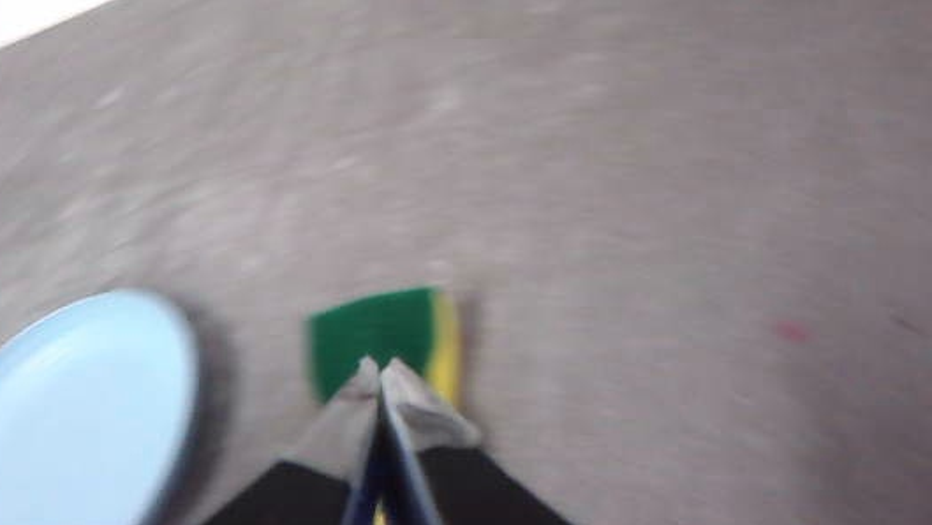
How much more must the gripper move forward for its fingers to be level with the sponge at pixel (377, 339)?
191 mm along the approach axis.
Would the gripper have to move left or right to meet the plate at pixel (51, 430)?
Left, that's it.
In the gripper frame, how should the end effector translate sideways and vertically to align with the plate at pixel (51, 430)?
Go 189 mm left and 200 mm down.
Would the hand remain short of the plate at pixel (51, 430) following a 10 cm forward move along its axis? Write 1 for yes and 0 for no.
1
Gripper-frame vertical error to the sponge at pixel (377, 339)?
You'd move 96 mm down.
